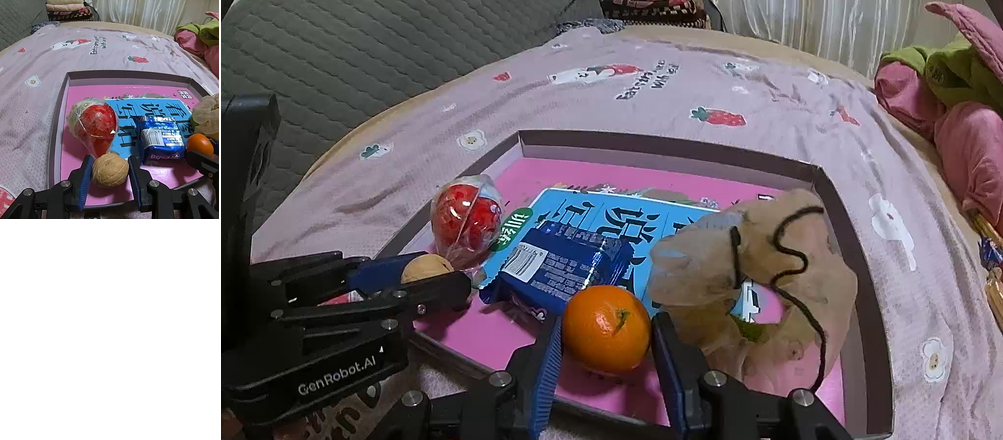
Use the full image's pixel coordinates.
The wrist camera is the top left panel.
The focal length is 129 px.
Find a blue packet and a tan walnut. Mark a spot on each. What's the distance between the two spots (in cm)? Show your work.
Blue packet: at (161, 139), depth: about 13.6 cm
Tan walnut: at (109, 169), depth: about 9.8 cm
Offset across the image: about 6.0 cm
Depth offset = 13.6 - 9.8 = 3.8 cm
Straight-line distance = sqrt(offset across the image^2 + depth offset^2) = sqrt(6.0^2 + 3.8^2) = 7.1 cm
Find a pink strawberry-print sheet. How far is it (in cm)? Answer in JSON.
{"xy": [8, 107], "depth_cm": 17.4}
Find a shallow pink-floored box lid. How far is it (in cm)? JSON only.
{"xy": [155, 80], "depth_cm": 26.4}
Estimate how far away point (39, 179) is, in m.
0.118
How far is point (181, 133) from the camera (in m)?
0.179
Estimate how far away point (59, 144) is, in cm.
14.0
